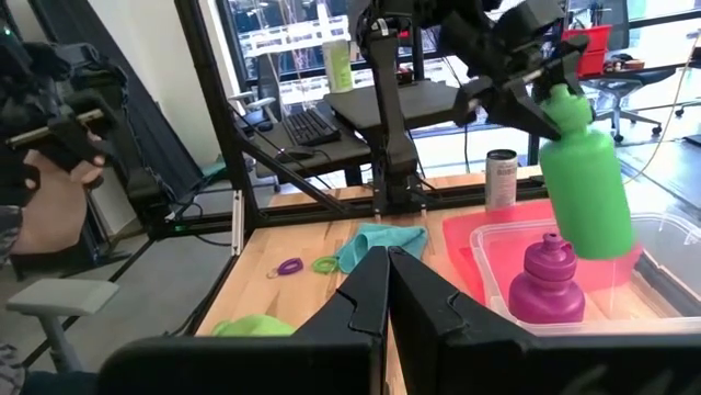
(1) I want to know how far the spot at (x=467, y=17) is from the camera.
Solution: 41.5 centimetres
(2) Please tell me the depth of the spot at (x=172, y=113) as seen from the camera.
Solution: 333.9 centimetres
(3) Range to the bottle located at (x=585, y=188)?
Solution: 36.2 centimetres
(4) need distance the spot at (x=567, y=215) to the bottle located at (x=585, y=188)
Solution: 3.7 centimetres
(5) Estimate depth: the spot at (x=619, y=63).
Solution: 217.4 centimetres
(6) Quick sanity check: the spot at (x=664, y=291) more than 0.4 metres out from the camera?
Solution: Yep
